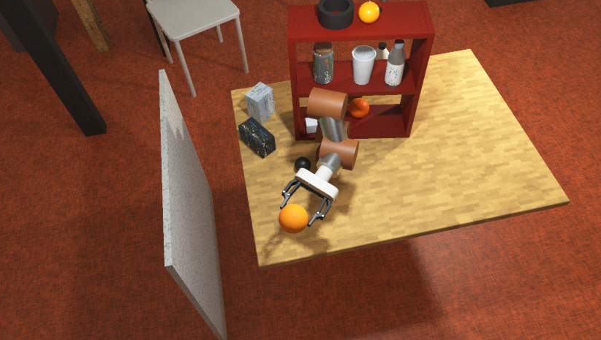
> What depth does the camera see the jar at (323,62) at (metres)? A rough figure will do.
1.4
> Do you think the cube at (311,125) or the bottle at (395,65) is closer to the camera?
bottle
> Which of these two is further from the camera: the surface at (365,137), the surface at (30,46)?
surface at (30,46)
